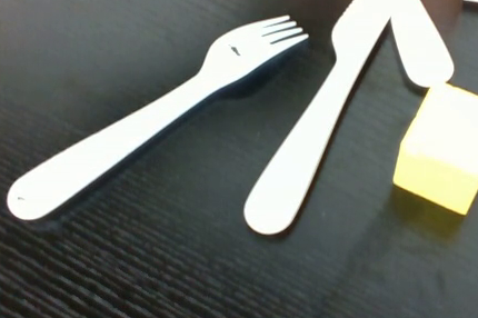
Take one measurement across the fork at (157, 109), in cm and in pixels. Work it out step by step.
Physical size ≈ 15.7 cm
Edges: (10, 210), (289, 19)
Size in the image = √((289 - 10)² + (210 - 19)²) = 338 px
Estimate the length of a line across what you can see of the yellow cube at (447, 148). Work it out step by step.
Physical size ≈ 4.7 cm
Edges: (425, 197), (473, 95)
Size in the image = √((473 - 425)² + (197 - 95)²) = 113 px
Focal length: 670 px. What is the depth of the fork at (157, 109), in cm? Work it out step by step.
Depth = focal length × physical size / size in the image = 670 × 15.7 / 338 = 31.1 cm
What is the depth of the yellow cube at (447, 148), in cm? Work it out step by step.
Depth = focal length × physical size / size in the image = 670 × 4.7 / 113 = 27.9 cm
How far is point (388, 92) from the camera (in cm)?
31.7
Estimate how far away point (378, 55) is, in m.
0.327
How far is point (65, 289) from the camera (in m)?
0.274
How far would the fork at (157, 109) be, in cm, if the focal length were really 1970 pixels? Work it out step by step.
Depth = focal length × physical size / size in the image = 1970 × 15.7 / 338 = 91.5 cm
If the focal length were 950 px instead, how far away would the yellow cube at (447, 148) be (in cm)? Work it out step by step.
Depth = focal length × physical size / size in the image = 950 × 4.7 / 113 = 39.5 cm
